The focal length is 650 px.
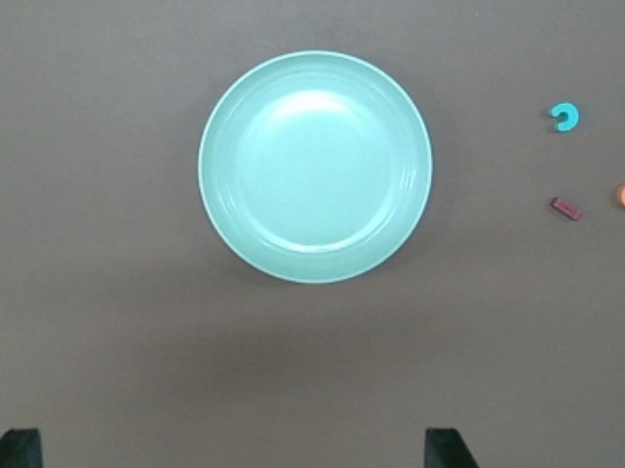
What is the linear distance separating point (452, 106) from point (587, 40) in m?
0.13

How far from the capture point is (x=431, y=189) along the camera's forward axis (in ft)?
1.91

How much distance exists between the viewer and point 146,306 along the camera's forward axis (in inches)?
23.00

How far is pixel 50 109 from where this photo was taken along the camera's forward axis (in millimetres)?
549

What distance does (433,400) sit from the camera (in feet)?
2.02

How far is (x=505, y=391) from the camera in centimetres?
61.7

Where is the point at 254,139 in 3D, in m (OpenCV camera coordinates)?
(-0.050, -0.082, 0.556)

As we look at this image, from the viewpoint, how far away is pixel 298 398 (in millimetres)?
607

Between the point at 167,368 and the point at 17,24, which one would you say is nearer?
the point at 17,24

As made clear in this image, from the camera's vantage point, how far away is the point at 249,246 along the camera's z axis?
22.13 inches

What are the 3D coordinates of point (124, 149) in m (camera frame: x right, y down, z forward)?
(-0.166, -0.074, 0.559)

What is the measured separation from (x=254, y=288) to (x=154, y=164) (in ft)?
0.47

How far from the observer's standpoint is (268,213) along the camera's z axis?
0.57 meters

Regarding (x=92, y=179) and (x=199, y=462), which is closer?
(x=92, y=179)

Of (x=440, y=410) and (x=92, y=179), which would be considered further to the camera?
(x=440, y=410)

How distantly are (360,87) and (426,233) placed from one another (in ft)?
0.47

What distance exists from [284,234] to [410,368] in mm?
171

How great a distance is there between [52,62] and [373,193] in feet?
0.99

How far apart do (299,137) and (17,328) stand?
310mm

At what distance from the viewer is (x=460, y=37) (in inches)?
22.00

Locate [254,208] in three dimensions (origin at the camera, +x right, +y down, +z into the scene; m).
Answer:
(-0.051, -0.023, 0.567)
